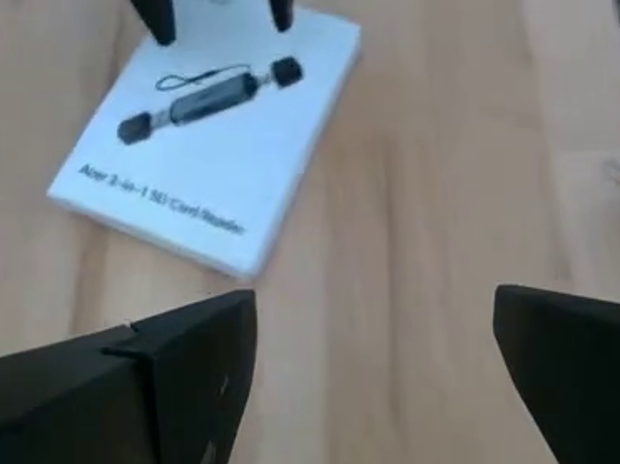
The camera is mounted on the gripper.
The range from the camera to the spot at pixel 320,246 is 8.2 in.
Between the spot at pixel 340,90 and the flat white box @ 208,132, the distance is 2.4 in.
Measured from the camera, the flat white box @ 208,132 is 8.2 in away.
The distance between the lens and the spot at pixel 508,97 is 9.0 in.
The spot at pixel 151,339 appears at a camera distance of 2.8 in.
The spot at pixel 340,90 lies at roughly 9.1 in from the camera.
